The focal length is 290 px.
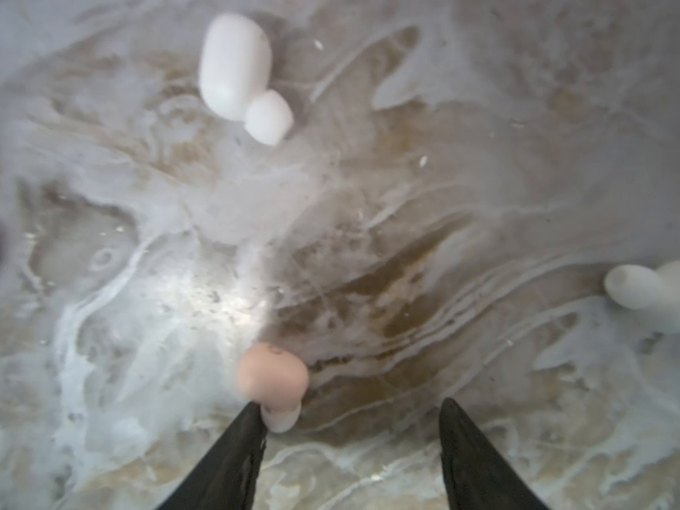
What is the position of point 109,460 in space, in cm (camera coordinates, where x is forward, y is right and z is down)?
(10.4, -8.1, 6.7)

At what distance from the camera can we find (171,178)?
0.274 feet

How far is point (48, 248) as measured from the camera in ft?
0.29

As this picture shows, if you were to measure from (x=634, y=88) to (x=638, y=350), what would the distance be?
0.08 m

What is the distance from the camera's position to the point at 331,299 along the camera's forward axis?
0.09 metres

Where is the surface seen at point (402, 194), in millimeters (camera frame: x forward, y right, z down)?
(83, 19, -17)

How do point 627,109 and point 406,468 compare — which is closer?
point 627,109

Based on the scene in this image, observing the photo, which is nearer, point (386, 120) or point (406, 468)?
point (386, 120)

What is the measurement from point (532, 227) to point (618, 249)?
0.094ft

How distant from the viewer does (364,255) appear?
87 millimetres

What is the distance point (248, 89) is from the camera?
0.224 feet

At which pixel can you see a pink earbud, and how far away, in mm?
(272, 372), 91 mm

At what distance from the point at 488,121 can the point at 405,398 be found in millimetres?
85

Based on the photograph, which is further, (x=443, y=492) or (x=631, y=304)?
(x=443, y=492)

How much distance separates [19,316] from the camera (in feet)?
0.31

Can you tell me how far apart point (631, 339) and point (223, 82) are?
0.14 m

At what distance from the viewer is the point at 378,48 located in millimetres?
75

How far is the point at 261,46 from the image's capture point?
0.223ft
